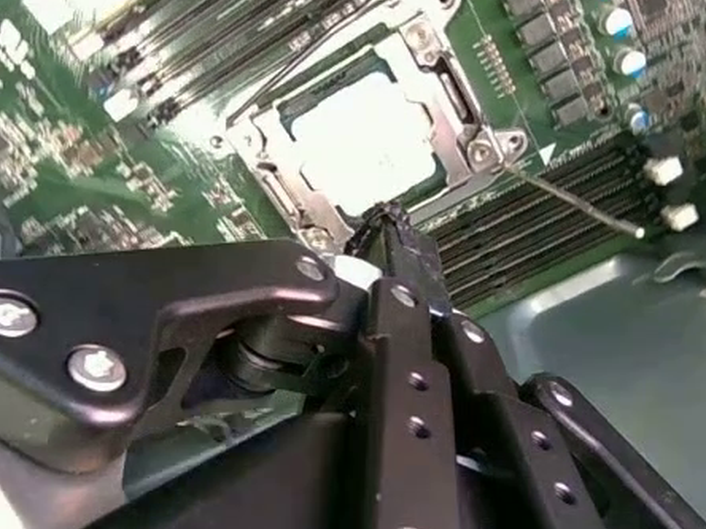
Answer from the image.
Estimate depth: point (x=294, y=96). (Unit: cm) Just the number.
22.3

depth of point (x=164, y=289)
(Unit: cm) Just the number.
9.1

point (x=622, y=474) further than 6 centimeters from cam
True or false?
true

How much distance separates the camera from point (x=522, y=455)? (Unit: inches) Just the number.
3.5

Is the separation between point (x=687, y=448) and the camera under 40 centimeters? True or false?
true

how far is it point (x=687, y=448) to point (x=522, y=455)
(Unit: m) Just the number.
0.113

